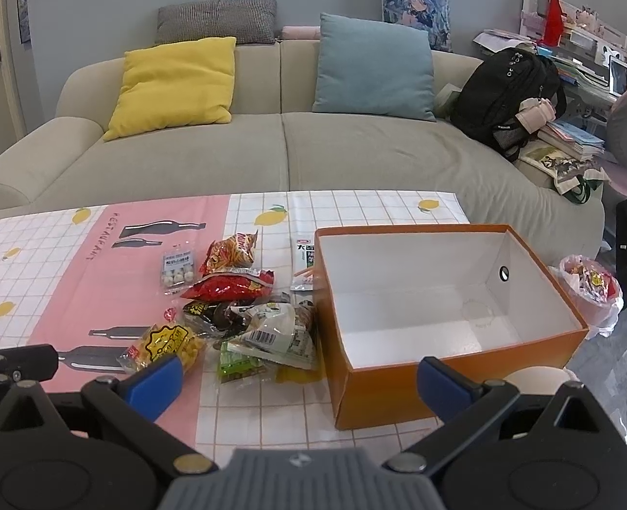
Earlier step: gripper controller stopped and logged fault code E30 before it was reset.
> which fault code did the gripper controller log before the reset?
Fault code E30
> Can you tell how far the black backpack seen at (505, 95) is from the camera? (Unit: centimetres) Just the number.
101.3
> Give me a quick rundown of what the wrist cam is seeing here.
A gripper with blue pads faces a table with a patterned cloth, a pile of packaged items and an open box with a white interior. Behind the table is a beige sofa with cushions and a black backpack. There's a cluttered surface in the corner and a lined bin on the floor at the right.
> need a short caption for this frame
A robot gripper faces a pile of colorful packets and an open orange-brown box on a table in front of a sofa.
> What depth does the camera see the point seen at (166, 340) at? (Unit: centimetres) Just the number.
40.2
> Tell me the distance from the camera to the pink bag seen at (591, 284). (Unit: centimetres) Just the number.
81.0
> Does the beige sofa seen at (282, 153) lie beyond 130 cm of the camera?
no
